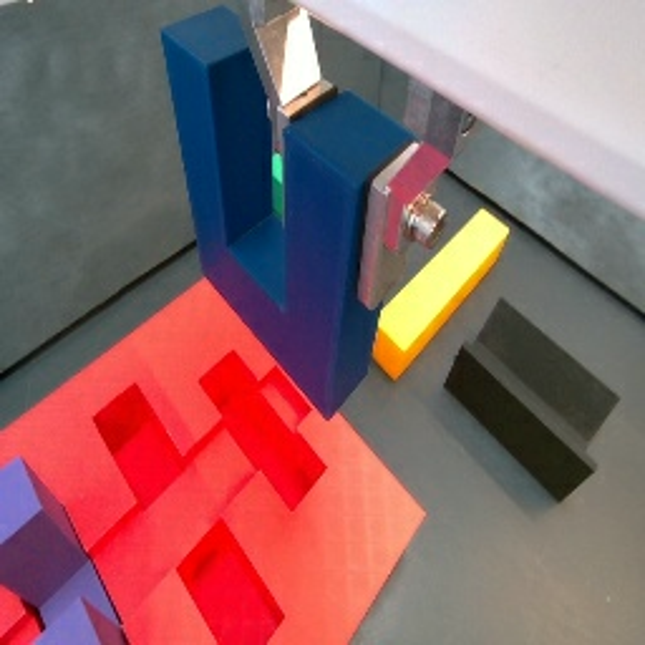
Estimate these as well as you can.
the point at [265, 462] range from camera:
31 cm
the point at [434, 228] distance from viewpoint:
11 cm
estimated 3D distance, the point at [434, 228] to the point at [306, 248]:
5 cm
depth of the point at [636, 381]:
40 cm
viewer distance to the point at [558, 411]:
36 cm
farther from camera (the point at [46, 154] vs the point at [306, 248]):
the point at [46, 154]
